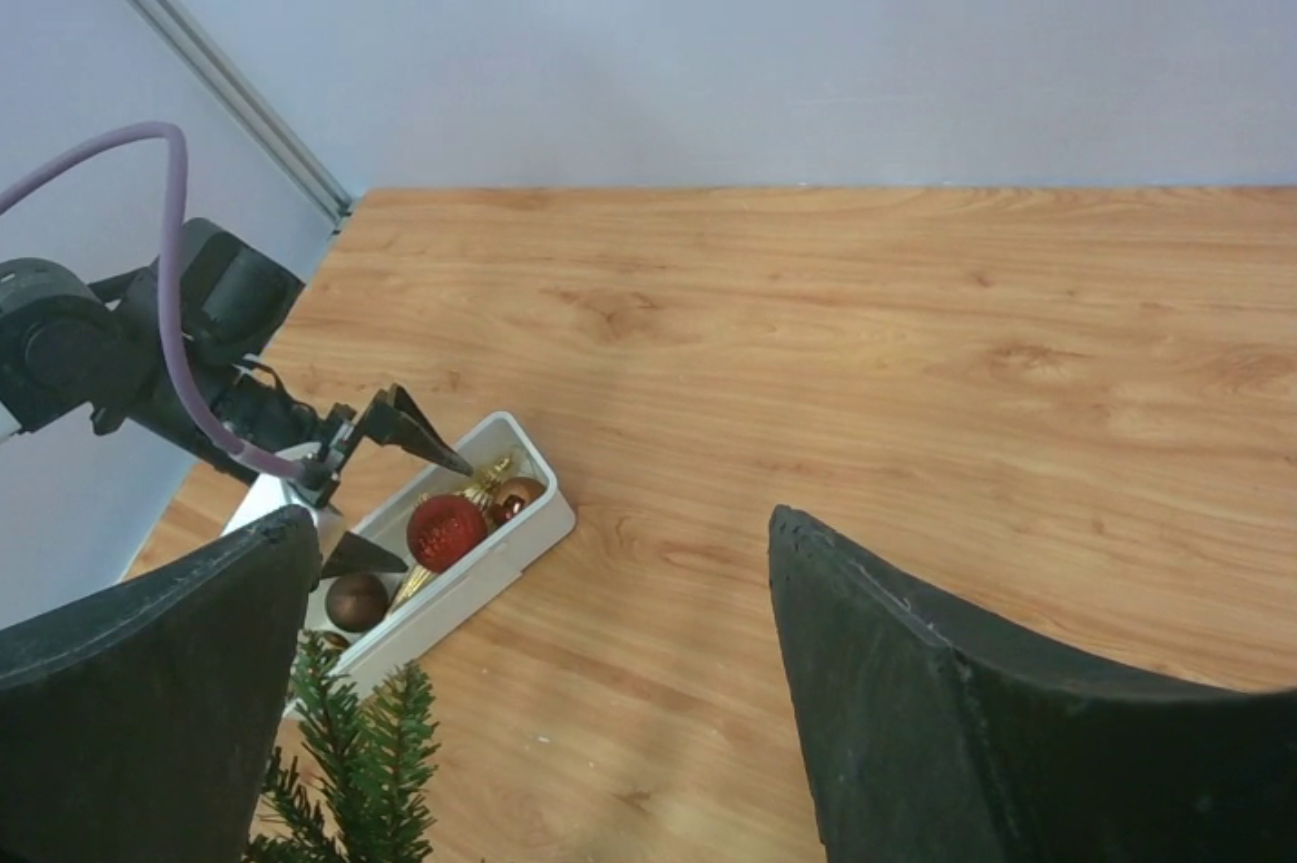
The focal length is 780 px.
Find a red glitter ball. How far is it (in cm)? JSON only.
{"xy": [447, 526], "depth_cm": 55.1}
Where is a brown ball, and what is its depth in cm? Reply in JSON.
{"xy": [356, 593], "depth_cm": 59.3}
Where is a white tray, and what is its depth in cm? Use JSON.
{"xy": [490, 566], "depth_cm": 55.9}
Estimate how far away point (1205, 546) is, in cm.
41.6
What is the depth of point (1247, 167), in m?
0.494
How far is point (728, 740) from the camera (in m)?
0.469
